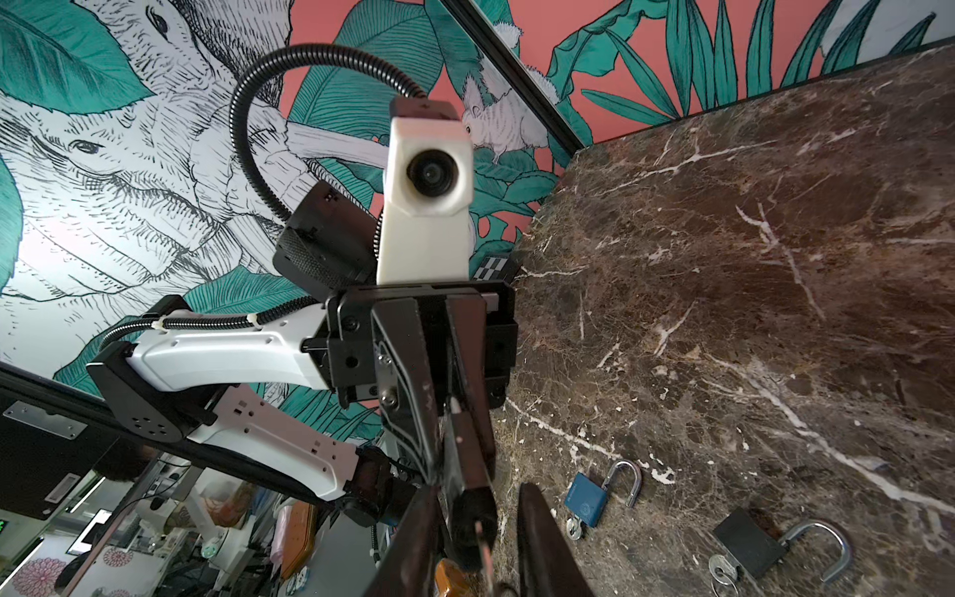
- I need the black padlock at (749,547) at the small key at (486,553). Do I move it left or right in the picture?
- Left
- The blue padlock at (586,499) is where the black padlock at (749,547) has to end up. Which way does it move, left or right?
- Left
- If we drive the gripper forward 7.4 cm, do the fingertips go past the point where they'd be even with the blue padlock at (586,499)? True or false?
- False
- is the blue padlock at (586,499) closer to the camera than the small key at (486,553) or farther? one word please
- Farther
